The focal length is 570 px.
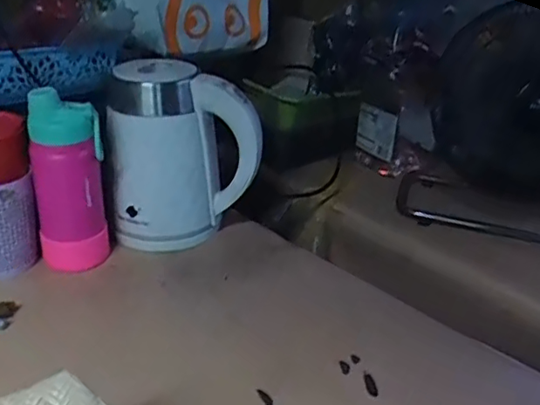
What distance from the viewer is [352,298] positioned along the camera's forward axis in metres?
0.65

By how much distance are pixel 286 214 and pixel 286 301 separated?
323 millimetres

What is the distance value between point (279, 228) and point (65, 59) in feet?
1.39

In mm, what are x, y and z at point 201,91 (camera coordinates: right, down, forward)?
(-81, -133, 686)

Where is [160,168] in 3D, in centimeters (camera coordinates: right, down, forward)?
(-13.4, -4.1, 70.1)

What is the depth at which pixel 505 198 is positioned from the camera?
2.952 ft

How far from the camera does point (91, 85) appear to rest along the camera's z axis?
76.0 centimetres

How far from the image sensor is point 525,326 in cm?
71.0

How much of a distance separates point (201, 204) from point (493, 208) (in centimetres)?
49.0

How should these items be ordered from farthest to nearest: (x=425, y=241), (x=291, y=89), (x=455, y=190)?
(x=291, y=89)
(x=455, y=190)
(x=425, y=241)

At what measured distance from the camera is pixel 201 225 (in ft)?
2.44

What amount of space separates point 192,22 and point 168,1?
0.180 feet

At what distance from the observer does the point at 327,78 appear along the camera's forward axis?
1.04 meters

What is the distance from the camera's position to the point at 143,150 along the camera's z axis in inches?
27.13

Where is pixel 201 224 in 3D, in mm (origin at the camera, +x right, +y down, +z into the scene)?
(-88, 29, 745)

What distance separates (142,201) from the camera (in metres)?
0.71

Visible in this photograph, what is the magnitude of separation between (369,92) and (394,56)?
0.09m

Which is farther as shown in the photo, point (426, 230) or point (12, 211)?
point (426, 230)

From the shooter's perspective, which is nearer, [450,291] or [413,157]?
[450,291]

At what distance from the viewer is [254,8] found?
35.24 inches

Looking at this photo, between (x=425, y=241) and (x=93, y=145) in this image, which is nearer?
(x=93, y=145)

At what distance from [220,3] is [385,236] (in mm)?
425

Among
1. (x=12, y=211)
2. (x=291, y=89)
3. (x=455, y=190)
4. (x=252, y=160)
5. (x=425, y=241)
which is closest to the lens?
(x=12, y=211)
